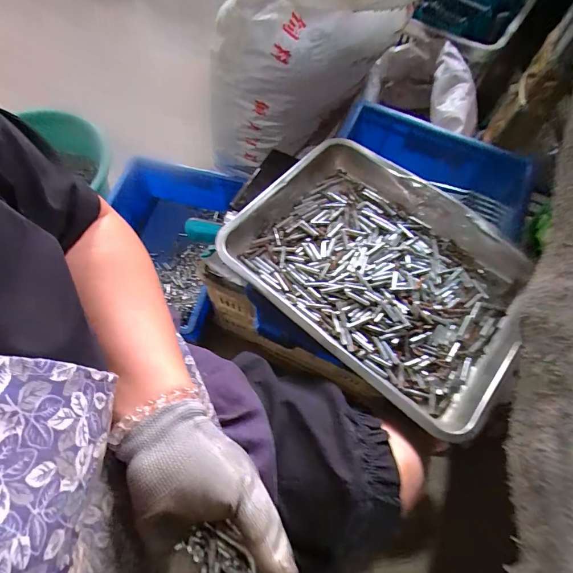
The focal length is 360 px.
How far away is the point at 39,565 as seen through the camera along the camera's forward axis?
6.06 inches

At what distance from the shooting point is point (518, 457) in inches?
9.65

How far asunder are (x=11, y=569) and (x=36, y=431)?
0.051 metres

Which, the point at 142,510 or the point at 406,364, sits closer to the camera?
the point at 142,510

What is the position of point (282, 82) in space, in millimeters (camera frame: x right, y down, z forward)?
(-7, -387, 679)

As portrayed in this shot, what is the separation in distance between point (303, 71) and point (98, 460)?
67.8 cm

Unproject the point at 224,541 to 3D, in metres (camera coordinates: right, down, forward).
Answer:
(-0.043, 0.177, 0.248)

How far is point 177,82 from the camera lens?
29.95 inches

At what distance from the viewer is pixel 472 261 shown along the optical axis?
1.519 feet

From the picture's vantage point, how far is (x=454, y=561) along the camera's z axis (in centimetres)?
70.5

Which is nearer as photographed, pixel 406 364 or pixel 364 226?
pixel 406 364

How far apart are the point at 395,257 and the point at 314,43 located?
0.388 metres

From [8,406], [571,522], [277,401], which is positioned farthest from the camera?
[277,401]

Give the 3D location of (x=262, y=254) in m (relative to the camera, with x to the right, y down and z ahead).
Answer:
(-0.031, -0.041, 0.458)

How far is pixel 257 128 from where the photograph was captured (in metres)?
0.784

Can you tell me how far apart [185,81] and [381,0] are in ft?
1.306

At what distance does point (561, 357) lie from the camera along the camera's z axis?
248 mm

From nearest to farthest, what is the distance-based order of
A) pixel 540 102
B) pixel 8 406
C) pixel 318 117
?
1. pixel 8 406
2. pixel 540 102
3. pixel 318 117

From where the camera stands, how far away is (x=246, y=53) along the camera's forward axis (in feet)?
2.042

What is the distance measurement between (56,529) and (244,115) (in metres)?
0.748

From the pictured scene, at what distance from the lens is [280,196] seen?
1.578 ft

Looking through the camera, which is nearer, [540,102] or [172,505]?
[172,505]

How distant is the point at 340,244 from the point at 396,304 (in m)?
0.105
